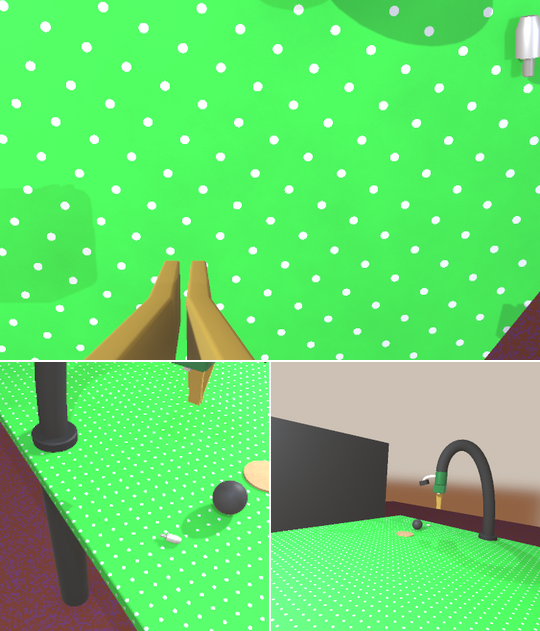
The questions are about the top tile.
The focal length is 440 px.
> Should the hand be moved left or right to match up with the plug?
right
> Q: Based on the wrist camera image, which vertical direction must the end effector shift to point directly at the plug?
up
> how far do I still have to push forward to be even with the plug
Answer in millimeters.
about 126 millimeters
